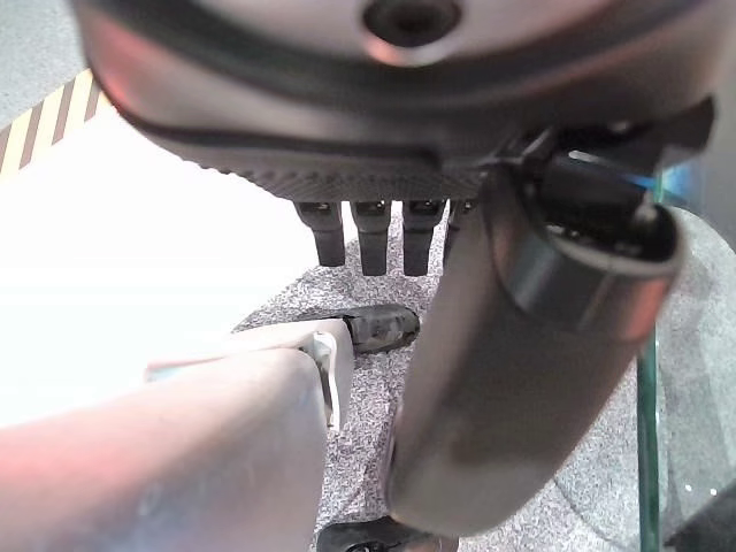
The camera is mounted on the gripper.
> Depth reading at the point at (378, 244)?
1. 46 mm
2. 24 mm
3. 91 mm
4. 177 mm
4. 177 mm
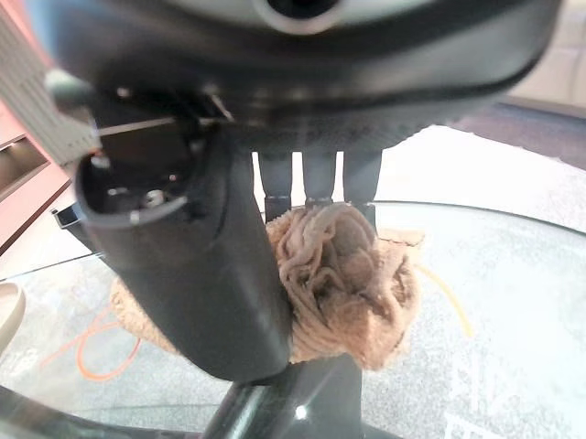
> Depth reading at the point at (344, 40)?
1. 43 mm
2. 84 mm
3. 163 mm
1. 43 mm
